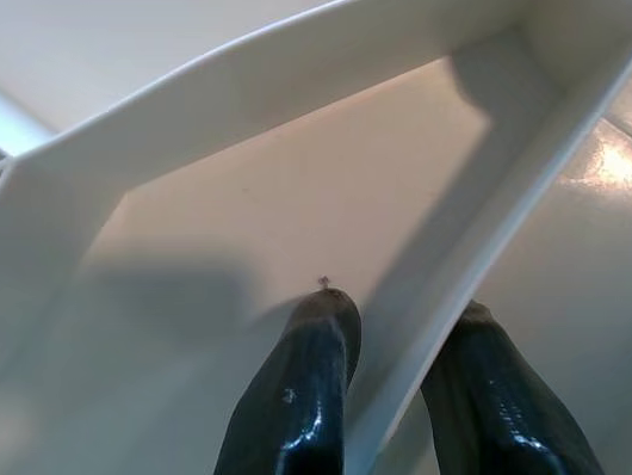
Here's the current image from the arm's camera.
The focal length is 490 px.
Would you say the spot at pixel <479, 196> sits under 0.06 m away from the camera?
no

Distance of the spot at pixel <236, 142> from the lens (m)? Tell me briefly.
0.113 m.

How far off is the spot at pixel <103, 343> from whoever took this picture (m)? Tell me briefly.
Approximately 0.113 m.

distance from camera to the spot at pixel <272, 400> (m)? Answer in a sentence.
The spot at pixel <272, 400> sits about 0.067 m away.

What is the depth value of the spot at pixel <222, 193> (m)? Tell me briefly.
About 0.114 m from the camera.

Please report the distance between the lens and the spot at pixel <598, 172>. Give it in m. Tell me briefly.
Approximately 0.105 m.

